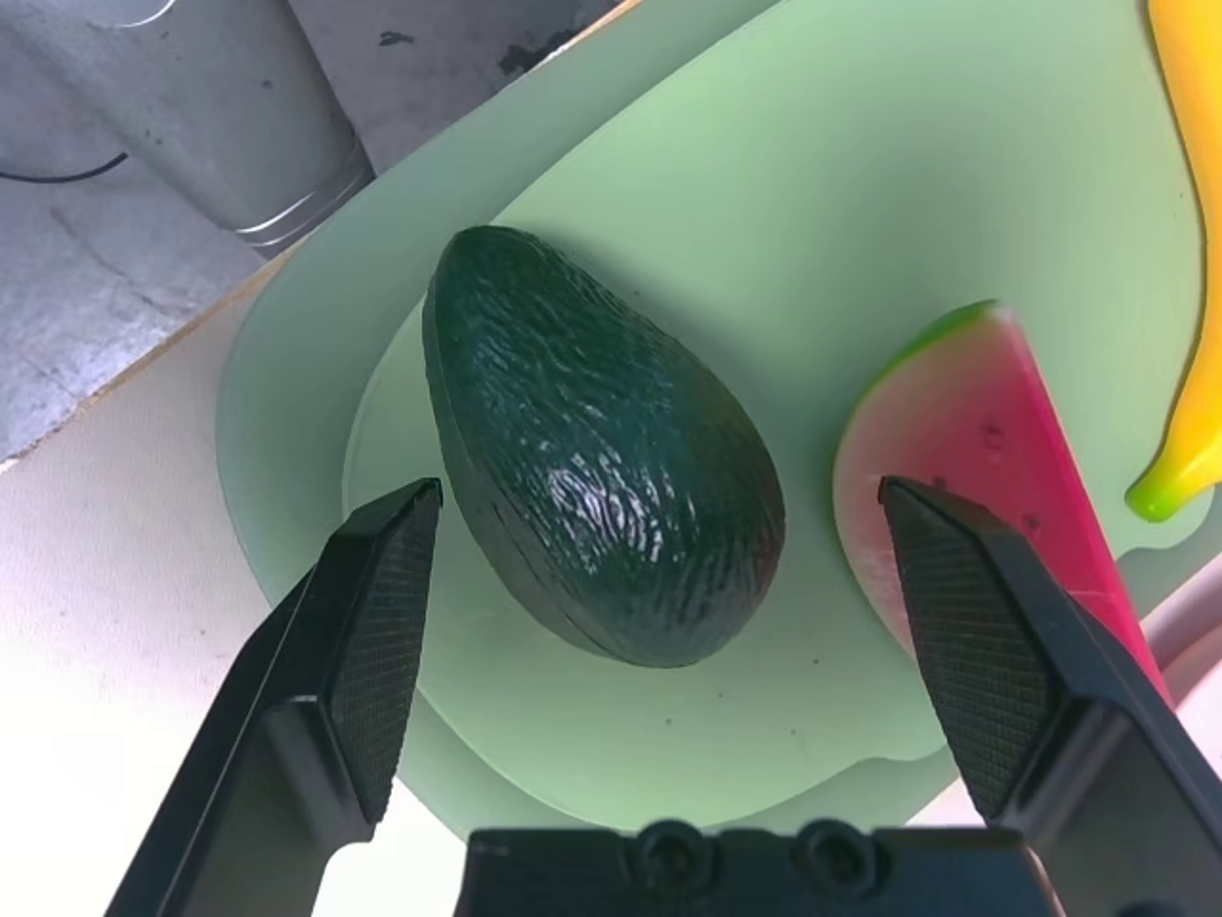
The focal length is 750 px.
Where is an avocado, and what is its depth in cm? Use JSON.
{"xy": [594, 495], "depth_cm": 13.1}
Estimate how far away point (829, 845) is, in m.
0.061
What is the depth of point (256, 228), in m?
0.339
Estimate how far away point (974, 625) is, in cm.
9.4
